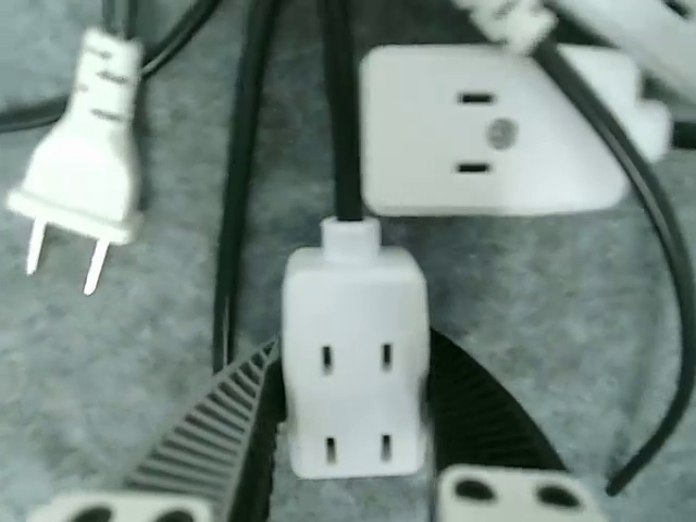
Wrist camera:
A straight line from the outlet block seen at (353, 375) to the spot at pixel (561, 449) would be 3.0 inches long.
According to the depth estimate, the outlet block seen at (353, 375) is 3.8 inches from the camera.
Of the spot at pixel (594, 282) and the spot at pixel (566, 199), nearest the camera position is the spot at pixel (566, 199).
